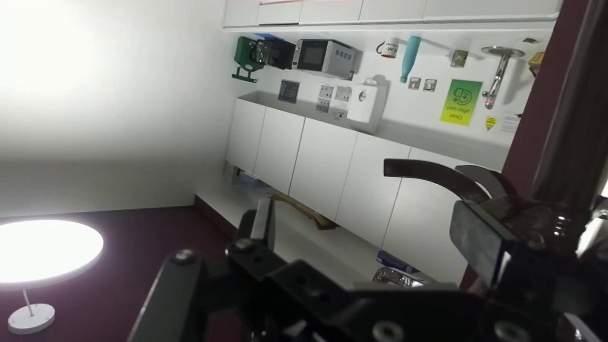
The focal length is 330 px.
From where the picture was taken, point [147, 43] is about 2.94 m away.
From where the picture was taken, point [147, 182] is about 3.31 m away.
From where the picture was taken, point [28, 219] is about 2.83 m away.
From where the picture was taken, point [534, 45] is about 1.60 m away.
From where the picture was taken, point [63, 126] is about 2.76 m away.
